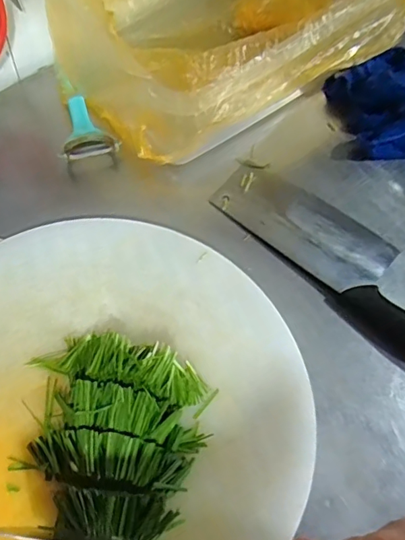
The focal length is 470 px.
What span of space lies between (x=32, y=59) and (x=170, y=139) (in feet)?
0.688

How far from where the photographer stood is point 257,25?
595 mm

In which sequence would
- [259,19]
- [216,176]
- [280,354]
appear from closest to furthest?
[280,354], [216,176], [259,19]

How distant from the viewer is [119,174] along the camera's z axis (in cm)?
54.4

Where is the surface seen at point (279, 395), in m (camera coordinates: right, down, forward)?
(0.065, 0.112, 0.416)

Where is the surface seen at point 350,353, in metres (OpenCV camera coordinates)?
(0.135, 0.082, 0.459)

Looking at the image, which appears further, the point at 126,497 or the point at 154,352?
the point at 154,352

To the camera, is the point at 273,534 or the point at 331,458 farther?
the point at 331,458

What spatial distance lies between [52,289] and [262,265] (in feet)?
0.679

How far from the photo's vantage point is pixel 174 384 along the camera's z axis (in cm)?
38.0

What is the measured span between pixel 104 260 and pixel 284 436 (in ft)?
0.750

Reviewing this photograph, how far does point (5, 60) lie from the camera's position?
1.758 feet

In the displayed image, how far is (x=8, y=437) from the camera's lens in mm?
364

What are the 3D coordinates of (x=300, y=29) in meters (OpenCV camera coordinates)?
(0.081, -0.207, 0.463)

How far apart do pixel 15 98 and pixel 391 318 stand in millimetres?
494

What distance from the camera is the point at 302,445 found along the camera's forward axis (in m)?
0.402

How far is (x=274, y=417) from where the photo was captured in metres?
0.409

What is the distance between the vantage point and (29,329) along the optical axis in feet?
1.335

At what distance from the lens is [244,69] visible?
438mm

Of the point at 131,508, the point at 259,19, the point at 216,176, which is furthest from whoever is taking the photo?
the point at 259,19

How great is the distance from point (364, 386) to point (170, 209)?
25.8 cm

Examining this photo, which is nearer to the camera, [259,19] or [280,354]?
[280,354]

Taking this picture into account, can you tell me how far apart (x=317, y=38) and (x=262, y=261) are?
0.664 ft
